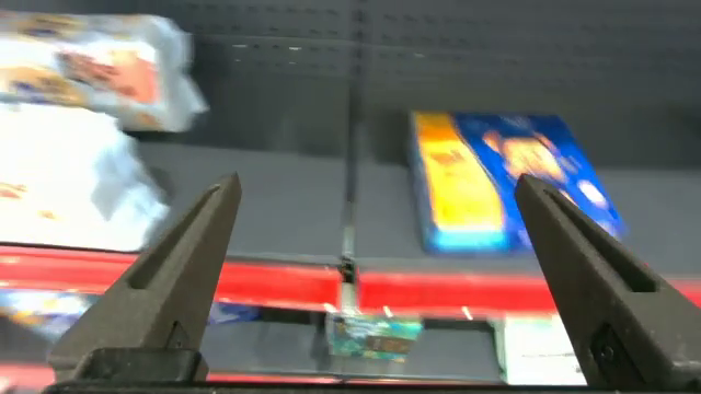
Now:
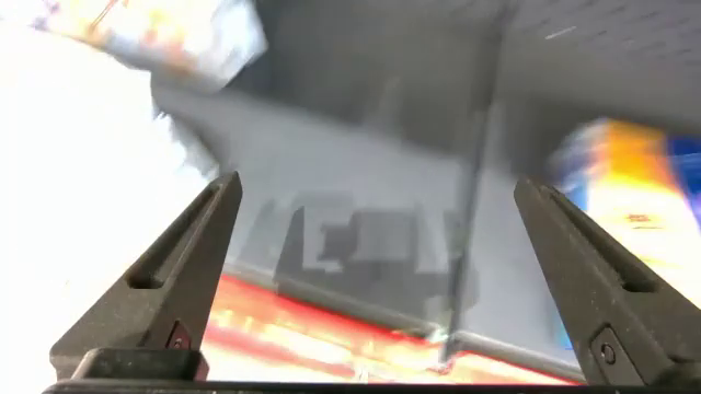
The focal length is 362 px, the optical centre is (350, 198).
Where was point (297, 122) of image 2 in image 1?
[222, 153]
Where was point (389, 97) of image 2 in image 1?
[287, 129]
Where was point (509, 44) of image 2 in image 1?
[367, 86]
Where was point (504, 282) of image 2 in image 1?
[380, 225]
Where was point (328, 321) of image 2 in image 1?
[259, 271]
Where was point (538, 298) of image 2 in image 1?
[404, 229]
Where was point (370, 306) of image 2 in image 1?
[288, 255]
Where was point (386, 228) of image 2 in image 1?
[294, 206]
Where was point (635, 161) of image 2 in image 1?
[438, 131]
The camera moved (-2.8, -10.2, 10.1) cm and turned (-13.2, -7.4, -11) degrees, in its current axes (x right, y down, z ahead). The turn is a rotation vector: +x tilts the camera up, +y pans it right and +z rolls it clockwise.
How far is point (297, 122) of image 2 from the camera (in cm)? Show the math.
Match in image 1: (222, 153)
Lens distortion: small
Corrected for the turn = (222, 153) rotated by (13.2, 7.4, 11) degrees = (285, 47)
Shift in y = 47 - 122 = -75 px
Pixels from centre = 47 - 198 = -151 px
Depth = (focal length * move down - pixels from centre * move ahead) / shift = (362 * (-10.2) - (-151) * 10.1) / (-75) = (-3692.4 - (-1525.1)) / (-75) = -2167.3 / (-75) = 28.9 cm
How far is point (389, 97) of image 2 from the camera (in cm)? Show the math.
Match in image 1: (287, 129)
Lens distortion: small
Corrected for the turn = (287, 129) rotated by (13.2, 7.4, 11) degrees = (355, 32)
Shift in y = 32 - 97 = -65 px
Pixels from centre = 32 - 198 = -166 px
Depth = (focal length * move down - pixels from centre * move ahead) / shift = (362 * (-10.2) - (-166) * 10.1) / (-65) = (-3692.4 - (-1676.6)) / (-65) = -2015.8 / (-65) = 31.0 cm
